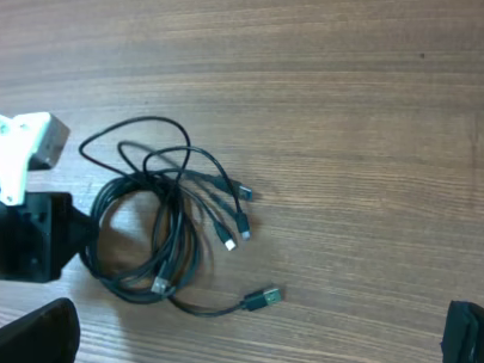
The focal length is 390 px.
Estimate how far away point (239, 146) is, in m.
0.394
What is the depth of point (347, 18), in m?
0.428
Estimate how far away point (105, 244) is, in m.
0.384
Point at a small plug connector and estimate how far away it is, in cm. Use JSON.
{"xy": [264, 297], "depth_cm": 32.8}
